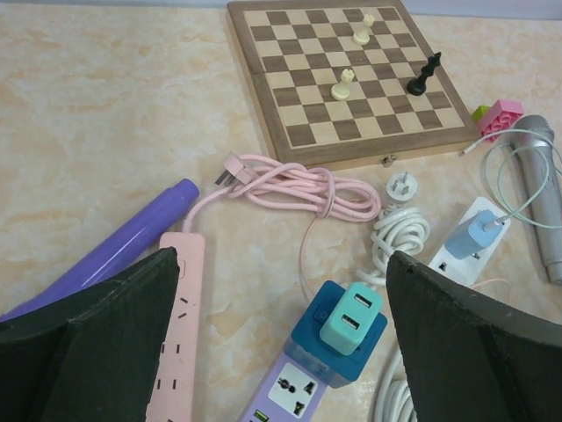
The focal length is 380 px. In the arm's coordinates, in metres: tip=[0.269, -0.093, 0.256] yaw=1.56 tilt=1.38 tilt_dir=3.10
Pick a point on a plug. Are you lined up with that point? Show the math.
Plug: pixel (348, 324)
Going straight down, the gripper lands at: (235, 354)
Gap right in the picture ~ 0.065 m
Gap up in the picture ~ 0.001 m
Picture right, in the arm's axes = (cos(yaw), sin(yaw)) = (cos(1.56), sin(1.56)) = (0.011, 1.000)
Picture up, in the arm's axes = (-sin(yaw), cos(yaw)) = (-1.000, 0.011)
Move = gap right * picture right + gap up * picture up = 0.065 * (0.011, 1.000) + 0.001 * (-1.000, 0.011) = (0.000, 0.065) m
Goal = tip + move = (0.269, -0.093) + (0.000, 0.065) = (0.269, -0.028) m
Distance to move = sqrt(0.000**2 + 0.065**2) = 0.065 m
Lined up (within 0.02 m)? 0.065 >= 0.02, so no
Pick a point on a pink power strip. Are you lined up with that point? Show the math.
Pink power strip: pixel (180, 384)
Going straight down, the gripper lands at: (235, 354)
Gap right in the picture ~ -0.046 m
Gap up in the picture ~ -0.029 m
Picture right, in the arm's axes = (cos(yaw), sin(yaw)) = (cos(1.56), sin(1.56)) = (0.011, 1.000)
Picture up, in the arm's axes = (-sin(yaw), cos(yaw)) = (-1.000, 0.011)
Move = gap right * picture right + gap up * picture up = -0.046 * (0.011, 1.000) + (-0.029) * (-1.000, 0.011) = (0.028, -0.046) m
Goal = tip + move = (0.269, -0.093) + (0.028, -0.046) = (0.297, -0.139) m
Distance to move = sqrt(0.028**2 + (-0.046)**2) = 0.054 m
Lined up (within 0.02 m)? 0.054 >= 0.02, so no
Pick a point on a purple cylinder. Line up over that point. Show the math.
Purple cylinder: pixel (118, 251)
Going straight down, the gripper lands at: (235, 354)
Gap right in the picture ~ -0.116 m
Gap up in the picture ~ 0.082 m
Picture right, in the arm's axes = (cos(yaw), sin(yaw)) = (cos(1.56), sin(1.56)) = (0.011, 1.000)
Picture up, in the arm's axes = (-sin(yaw), cos(yaw)) = (-1.000, 0.011)
Move = gap right * picture right + gap up * picture up = -0.116 * (0.011, 1.000) + 0.082 * (-1.000, 0.011) = (-0.083, -0.115) m
Goal = tip + move = (0.269, -0.093) + (-0.083, -0.115) = (0.186, -0.208) m
Distance to move = sqrt((-0.083)**2 + (-0.115)**2) = 0.142 m
Lined up before the move (within 0.02 m)? 0.142 >= 0.02, so no
